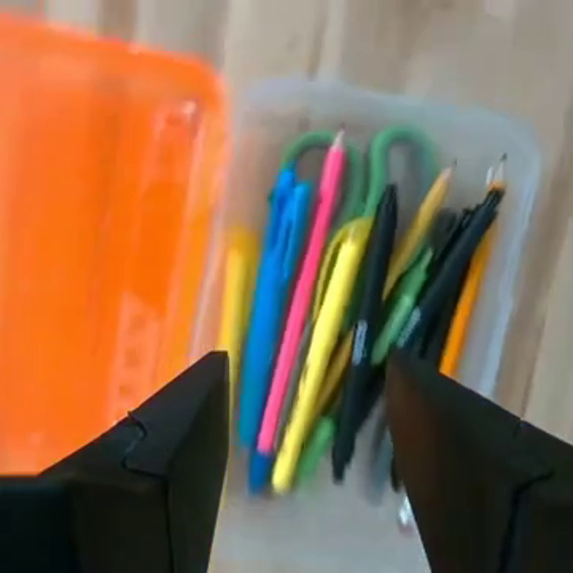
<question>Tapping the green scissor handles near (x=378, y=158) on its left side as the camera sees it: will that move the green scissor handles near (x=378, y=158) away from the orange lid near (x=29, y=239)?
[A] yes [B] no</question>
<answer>[A] yes</answer>
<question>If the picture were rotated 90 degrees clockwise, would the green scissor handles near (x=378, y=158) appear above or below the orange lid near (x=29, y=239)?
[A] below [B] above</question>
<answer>[A] below</answer>
